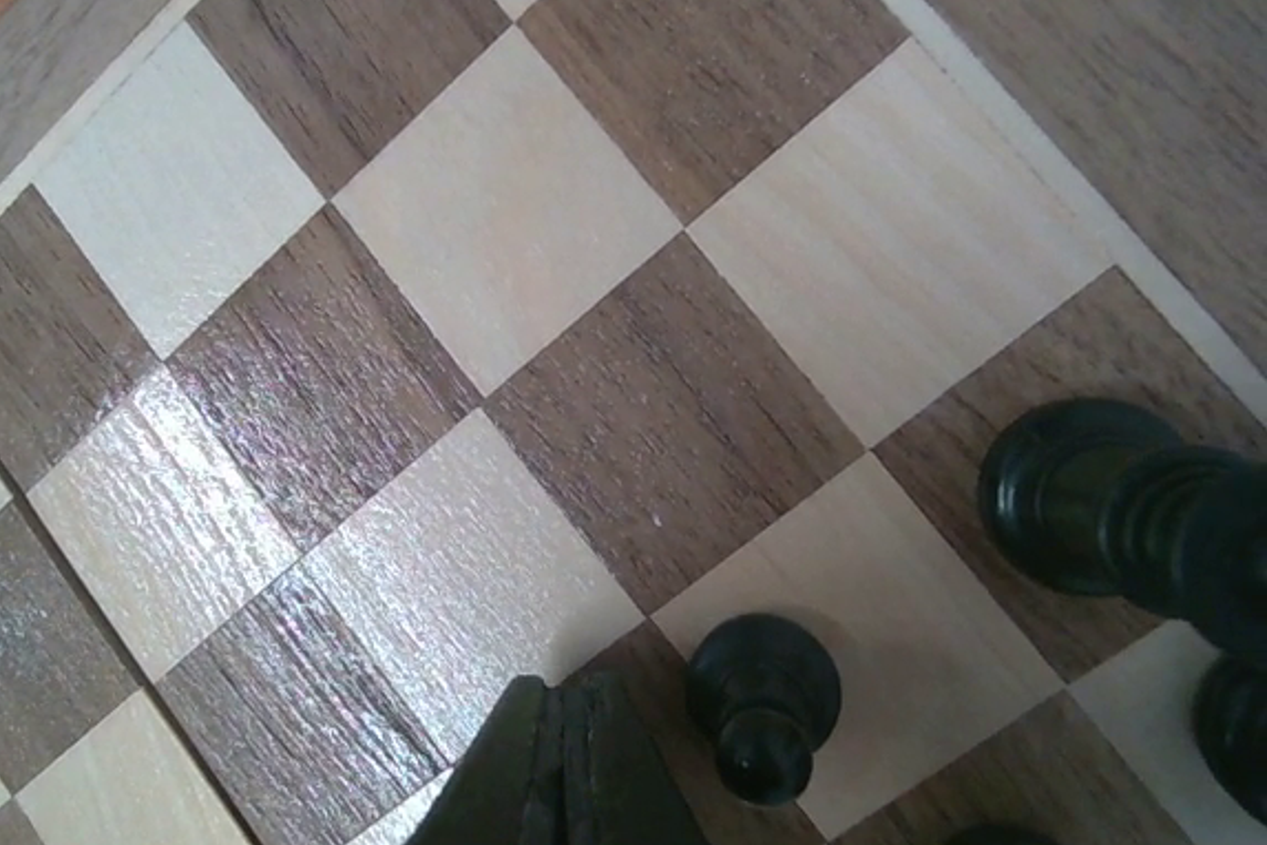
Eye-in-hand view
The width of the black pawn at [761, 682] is 0.015 m.
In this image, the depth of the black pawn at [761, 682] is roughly 0.083 m.
